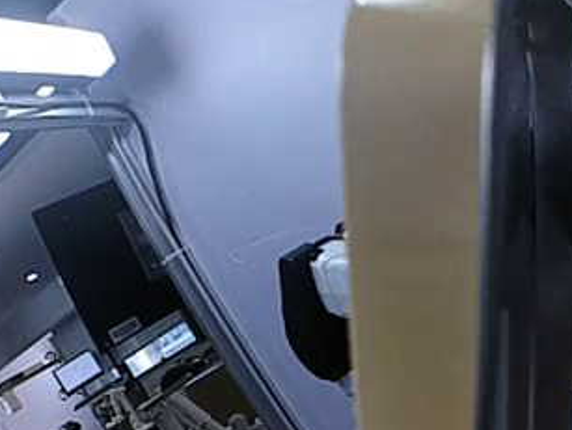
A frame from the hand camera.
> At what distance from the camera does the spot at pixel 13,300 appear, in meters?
Roughly 3.899 m.
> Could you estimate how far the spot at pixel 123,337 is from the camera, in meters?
Roughly 0.881 m.
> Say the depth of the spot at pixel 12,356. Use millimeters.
Roughly 3918 mm.
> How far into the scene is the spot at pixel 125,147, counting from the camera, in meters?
Roughly 0.809 m.
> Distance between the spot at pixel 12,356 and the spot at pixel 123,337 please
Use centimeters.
Roughly 351.9 cm.
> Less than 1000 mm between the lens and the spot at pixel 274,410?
Yes.
